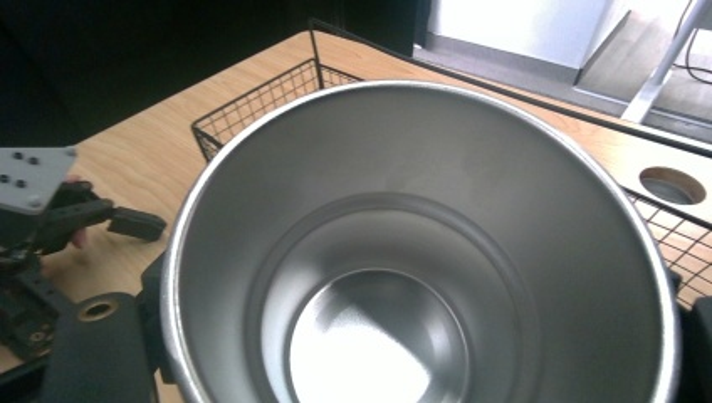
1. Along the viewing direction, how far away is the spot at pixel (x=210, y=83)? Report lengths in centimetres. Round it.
It's 52 centimetres away.
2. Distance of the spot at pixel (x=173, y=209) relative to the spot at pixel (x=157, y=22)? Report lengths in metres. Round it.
It's about 0.95 metres.
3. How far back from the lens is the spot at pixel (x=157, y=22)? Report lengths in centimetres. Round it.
Somewhere near 104 centimetres.
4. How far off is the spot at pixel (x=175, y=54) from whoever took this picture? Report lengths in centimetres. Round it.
Roughly 111 centimetres.
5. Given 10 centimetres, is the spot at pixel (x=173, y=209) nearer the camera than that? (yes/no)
no
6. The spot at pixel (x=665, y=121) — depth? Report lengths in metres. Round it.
Around 1.38 metres.
